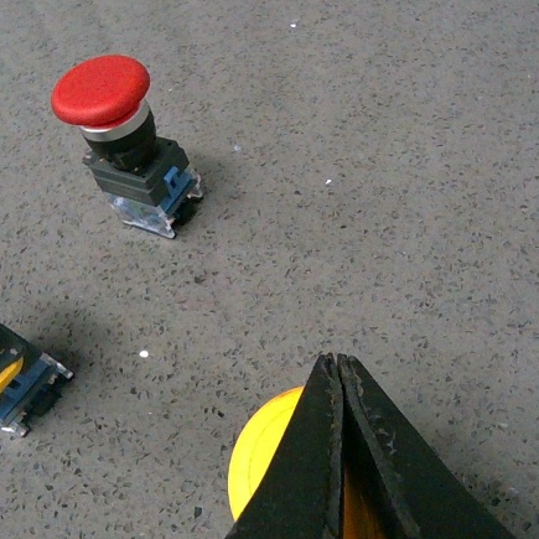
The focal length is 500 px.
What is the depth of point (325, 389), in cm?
8.5
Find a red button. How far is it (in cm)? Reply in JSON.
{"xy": [103, 89], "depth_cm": 18.7}
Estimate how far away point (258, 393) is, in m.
0.19
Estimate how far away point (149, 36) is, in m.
0.35
